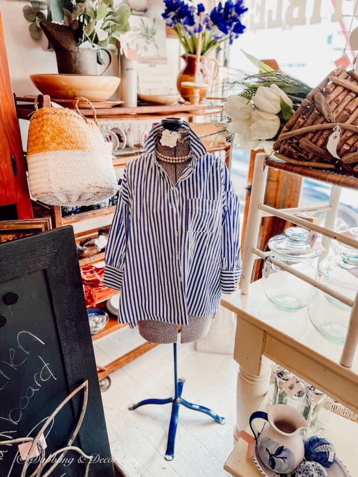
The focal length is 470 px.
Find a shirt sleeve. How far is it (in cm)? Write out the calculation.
Location: (230, 237)
Opposite edges: (224, 164), (231, 292)
Span in pixels = √((231 − 224)² + (292 − 164)²) = 128 px
Physical span ≈ 47.9 cm
Depth = focal length × physical span ÷ span in pixels = 470 × 47.9 ÷ 128 = 175.9 cm
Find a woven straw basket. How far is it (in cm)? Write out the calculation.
Location: (69, 158)
Opposite edges: (36, 101), (88, 203)
Span in pixels = √((88 − 36)² + (203 − 101)²) = 114 px
Physical span ≈ 38.7 cm
Depth = focal length × physical span ÷ span in pixels = 470 × 38.7 ÷ 114 = 159.6 cm
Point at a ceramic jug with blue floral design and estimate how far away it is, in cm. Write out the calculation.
Location: (280, 438)
Opposite edges: (277, 404), (282, 473)
Span in pixels = √((282 − 277)² + (473 − 404)²) = 69 px
Physical span ≈ 20.3 cm
Depth = focal length × physical span ÷ span in pixels = 470 × 20.3 ÷ 69 = 138.3 cm
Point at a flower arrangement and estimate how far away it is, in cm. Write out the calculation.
Location: (263, 106)
Opposite edges: (235, 142), (286, 74)
Span in pixels = √((286 − 235)² + (142 − 74)²) = 85 px
Physical span ≈ 24.0 cm
Depth = focal length × physical span ÷ span in pixels = 470 × 24.0 ÷ 85 = 132.7 cm
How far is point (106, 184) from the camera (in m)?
1.652
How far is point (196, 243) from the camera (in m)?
1.717
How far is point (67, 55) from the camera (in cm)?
182.8
